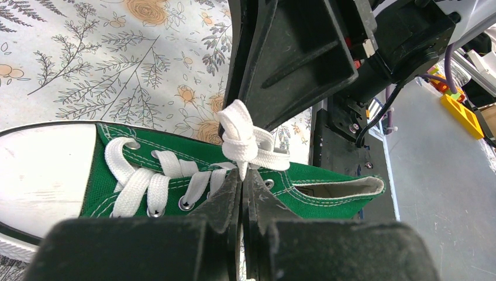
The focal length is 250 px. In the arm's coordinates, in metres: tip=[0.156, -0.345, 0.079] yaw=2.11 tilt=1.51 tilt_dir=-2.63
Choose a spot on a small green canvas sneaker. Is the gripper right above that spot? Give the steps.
Small green canvas sneaker: at (90, 169)
Spot straight below the gripper: (245, 174)
Error right in the picture: about -0.080 m
Error up in the picture: about -0.006 m
Picture right, in the arm's axes = (cos(yaw), sin(yaw)) = (cos(2.11), sin(2.11)) = (-0.513, 0.858)
Picture up, in the arm's axes = (-sin(yaw), cos(yaw)) = (-0.858, -0.513)
Move = error right * picture right + error up * picture up = -0.080 * (-0.513, 0.858) + (-0.006) * (-0.858, -0.513) = (0.046, -0.066) m
New position = tip + move = (0.156, -0.345) + (0.046, -0.066) = (0.202, -0.411) m
Length of the move = sqrt(0.046^2 + (-0.066)^2) = 0.080 m
Lined up (within 0.02 m)? 0.080 >= 0.02, so no
